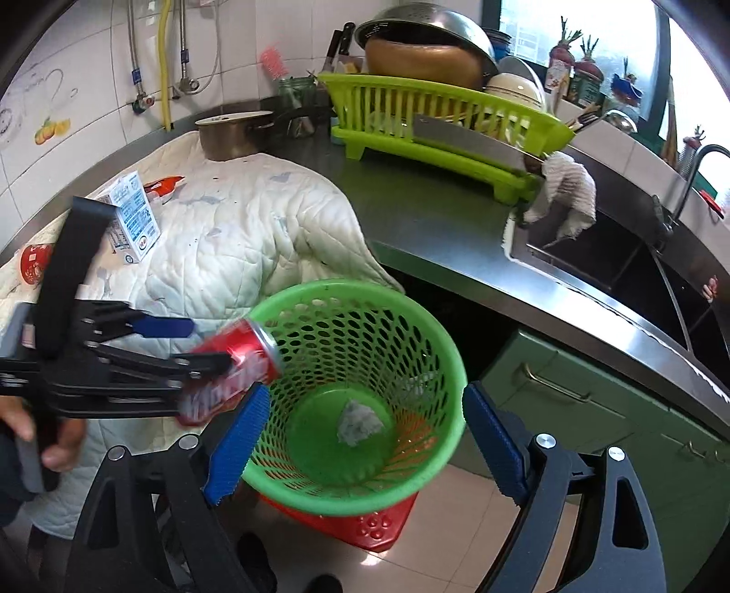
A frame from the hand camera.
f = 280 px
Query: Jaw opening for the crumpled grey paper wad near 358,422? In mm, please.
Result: Maybe 69 mm.
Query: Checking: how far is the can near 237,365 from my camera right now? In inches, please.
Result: I'd say 8.0 in.
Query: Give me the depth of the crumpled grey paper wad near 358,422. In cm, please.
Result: Maybe 47.1 cm.
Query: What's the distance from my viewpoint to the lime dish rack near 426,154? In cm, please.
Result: I'd estimate 40.5 cm.
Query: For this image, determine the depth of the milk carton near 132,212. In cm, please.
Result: Looks like 24.4 cm.
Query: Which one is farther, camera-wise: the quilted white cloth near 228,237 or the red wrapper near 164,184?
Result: That would be the red wrapper.
